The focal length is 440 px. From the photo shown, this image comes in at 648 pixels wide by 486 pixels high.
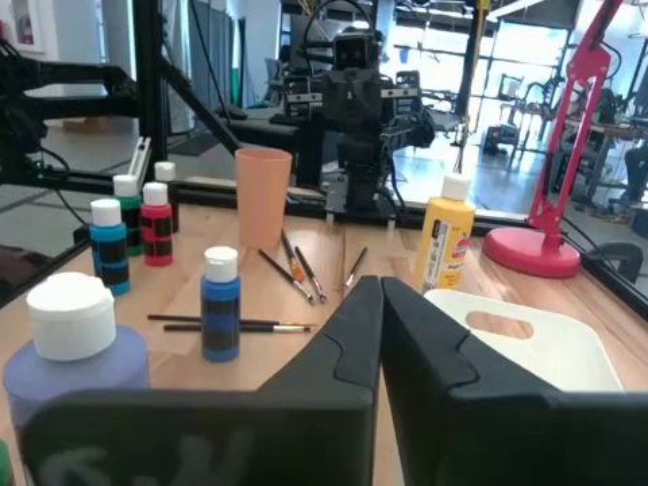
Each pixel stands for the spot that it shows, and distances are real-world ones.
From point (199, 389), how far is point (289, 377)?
0.325m

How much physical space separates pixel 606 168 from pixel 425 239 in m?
4.611

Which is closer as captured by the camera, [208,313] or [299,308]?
[208,313]

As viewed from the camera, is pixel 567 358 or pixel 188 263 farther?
pixel 188 263

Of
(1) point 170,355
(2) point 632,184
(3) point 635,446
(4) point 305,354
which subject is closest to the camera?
(3) point 635,446

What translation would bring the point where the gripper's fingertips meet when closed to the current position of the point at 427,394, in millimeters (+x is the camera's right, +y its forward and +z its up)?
(0, -44, -3)

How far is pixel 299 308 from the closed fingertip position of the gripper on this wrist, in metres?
0.382

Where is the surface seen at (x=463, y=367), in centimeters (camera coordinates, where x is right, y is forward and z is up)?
(2.0, 6.2, -1.8)

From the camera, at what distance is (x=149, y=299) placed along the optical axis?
47.4cm

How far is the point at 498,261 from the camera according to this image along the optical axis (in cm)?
65.7

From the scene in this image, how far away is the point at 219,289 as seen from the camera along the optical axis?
36.1cm

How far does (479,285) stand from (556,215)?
189mm

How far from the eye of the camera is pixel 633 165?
383.3 centimetres

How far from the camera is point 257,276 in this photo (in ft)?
1.793

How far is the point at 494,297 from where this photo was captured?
21.71 inches

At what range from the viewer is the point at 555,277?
62.7cm

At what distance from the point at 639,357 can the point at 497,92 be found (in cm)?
483.2

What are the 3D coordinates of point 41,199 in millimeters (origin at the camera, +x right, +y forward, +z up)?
(-497, 787, 77)

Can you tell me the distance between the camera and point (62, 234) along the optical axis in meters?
0.659

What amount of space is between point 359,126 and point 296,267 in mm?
274

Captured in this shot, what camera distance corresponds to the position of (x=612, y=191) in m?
4.109

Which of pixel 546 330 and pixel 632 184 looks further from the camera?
pixel 632 184

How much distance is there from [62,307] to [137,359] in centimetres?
3.9

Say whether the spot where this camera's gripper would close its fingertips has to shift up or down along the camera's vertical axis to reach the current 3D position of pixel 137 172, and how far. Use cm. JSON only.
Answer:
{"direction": "up", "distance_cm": 12.8}

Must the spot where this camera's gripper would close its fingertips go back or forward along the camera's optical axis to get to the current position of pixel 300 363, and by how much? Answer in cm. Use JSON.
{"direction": "back", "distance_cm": 4.4}

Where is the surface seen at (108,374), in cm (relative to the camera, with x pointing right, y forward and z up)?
(-8.5, 17.5, -5.2)

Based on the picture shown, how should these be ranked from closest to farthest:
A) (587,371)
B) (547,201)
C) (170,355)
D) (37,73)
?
(587,371), (170,355), (547,201), (37,73)
